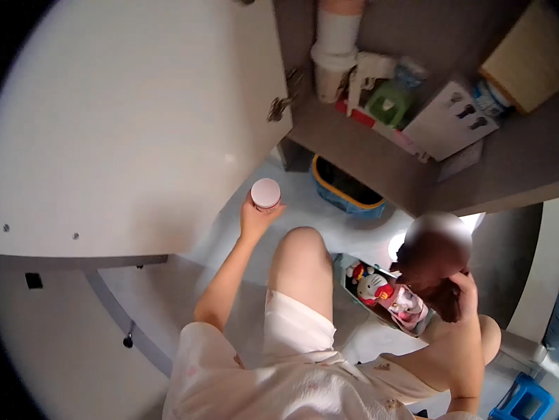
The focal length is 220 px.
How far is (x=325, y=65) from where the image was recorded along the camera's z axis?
0.30m

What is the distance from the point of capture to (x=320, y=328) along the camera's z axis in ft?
1.35

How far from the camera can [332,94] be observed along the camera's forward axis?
0.39 meters

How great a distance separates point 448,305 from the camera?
21.8cm

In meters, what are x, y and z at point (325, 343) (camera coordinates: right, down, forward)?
(0.100, 0.309, 0.420)

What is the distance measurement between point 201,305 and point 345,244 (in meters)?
0.52

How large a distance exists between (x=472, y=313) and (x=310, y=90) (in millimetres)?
531

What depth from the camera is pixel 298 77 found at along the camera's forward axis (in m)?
0.33

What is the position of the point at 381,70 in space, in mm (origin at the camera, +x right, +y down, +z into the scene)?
(170, -247, 285)

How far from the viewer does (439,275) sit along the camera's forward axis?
0.23 meters

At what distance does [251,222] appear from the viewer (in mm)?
441

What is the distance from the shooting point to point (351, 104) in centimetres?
38.4

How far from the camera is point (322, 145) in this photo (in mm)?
432

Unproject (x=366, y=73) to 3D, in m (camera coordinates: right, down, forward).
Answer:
(0.146, -0.246, 0.302)

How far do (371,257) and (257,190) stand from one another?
0.51 meters
